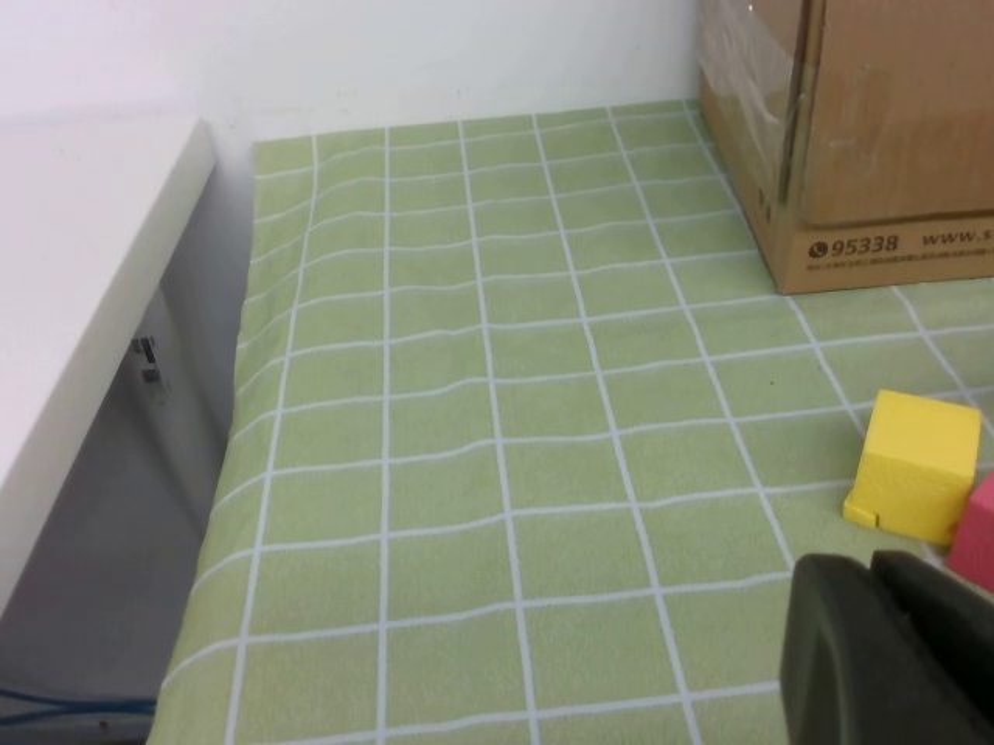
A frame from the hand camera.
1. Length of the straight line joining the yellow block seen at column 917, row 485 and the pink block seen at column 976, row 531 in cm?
2.3 cm
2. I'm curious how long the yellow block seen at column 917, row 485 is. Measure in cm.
4.9 cm
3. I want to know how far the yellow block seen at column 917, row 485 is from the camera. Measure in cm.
32.1 cm
